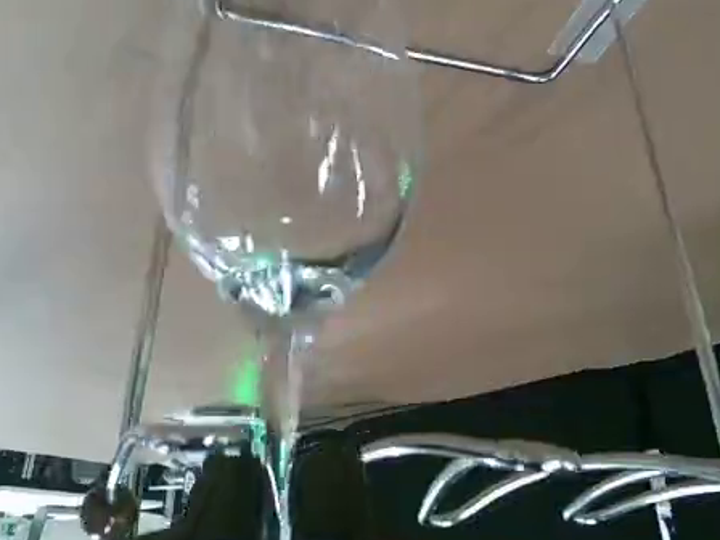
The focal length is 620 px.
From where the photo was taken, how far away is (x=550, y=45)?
0.35 meters

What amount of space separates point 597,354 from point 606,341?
50 millimetres

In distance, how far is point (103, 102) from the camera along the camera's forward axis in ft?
1.25

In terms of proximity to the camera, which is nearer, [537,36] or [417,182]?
[537,36]

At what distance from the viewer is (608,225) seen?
525 millimetres

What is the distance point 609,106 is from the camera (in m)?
0.40

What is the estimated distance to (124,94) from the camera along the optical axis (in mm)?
376

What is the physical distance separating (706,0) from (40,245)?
52.2 cm

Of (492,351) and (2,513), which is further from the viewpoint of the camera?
(2,513)

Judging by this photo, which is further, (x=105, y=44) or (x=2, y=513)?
(x=2, y=513)

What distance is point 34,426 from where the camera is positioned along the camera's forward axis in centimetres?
120.5

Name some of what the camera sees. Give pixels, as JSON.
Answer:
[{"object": "wavy hanging rails", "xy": [527, 468]}, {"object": "goblet", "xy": [286, 198]}]

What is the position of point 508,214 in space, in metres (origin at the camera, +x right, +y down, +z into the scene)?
(0.118, -0.044, 0.507)

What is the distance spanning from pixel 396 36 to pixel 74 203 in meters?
0.29

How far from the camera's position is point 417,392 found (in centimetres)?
96.6

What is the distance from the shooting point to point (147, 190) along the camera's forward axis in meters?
0.47

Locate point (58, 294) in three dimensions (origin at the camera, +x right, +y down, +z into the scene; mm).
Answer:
(-319, 26, 638)

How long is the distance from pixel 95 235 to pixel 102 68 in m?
0.21
